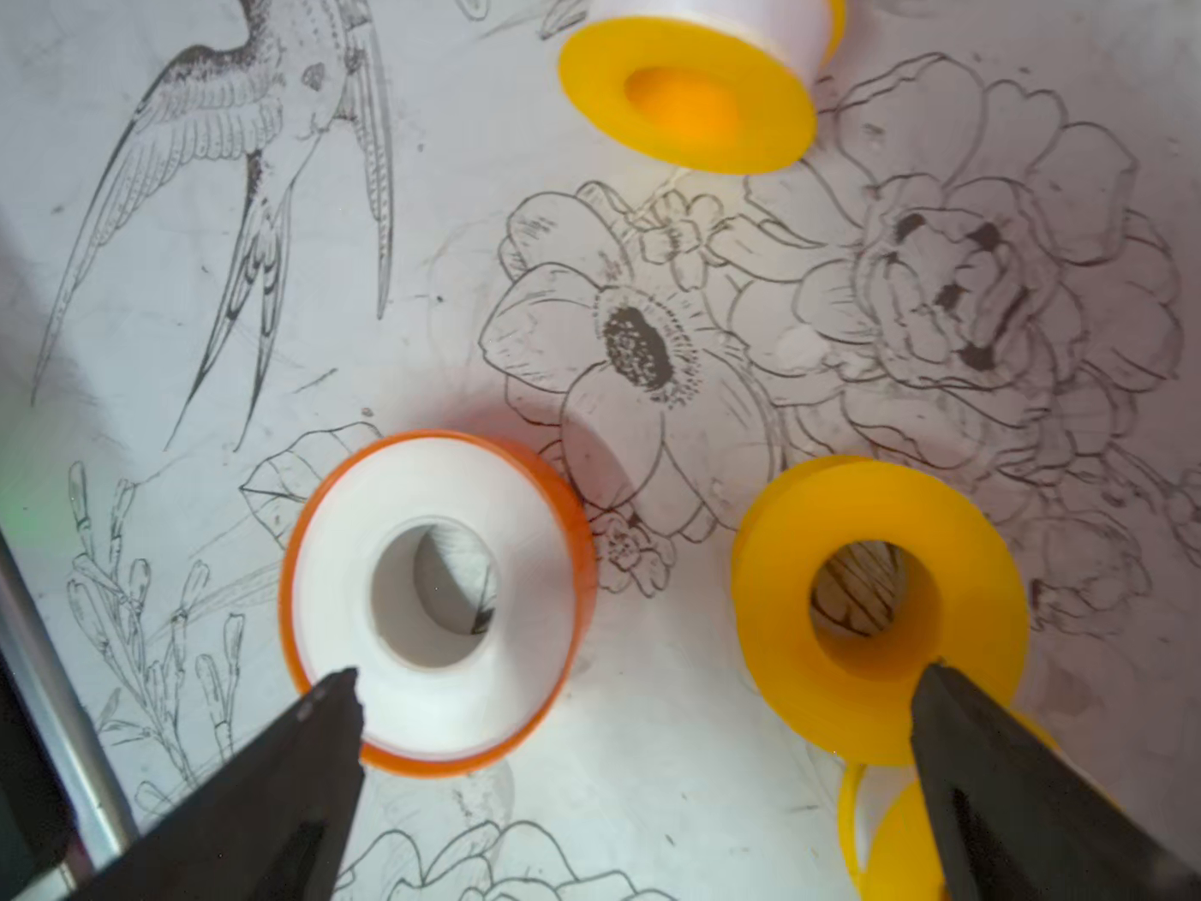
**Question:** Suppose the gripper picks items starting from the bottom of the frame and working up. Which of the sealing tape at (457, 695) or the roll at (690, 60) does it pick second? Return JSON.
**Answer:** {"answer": "the roll"}

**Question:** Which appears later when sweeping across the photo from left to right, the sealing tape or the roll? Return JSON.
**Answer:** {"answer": "the roll"}

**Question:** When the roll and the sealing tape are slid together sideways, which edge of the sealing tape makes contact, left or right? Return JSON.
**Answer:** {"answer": "right"}

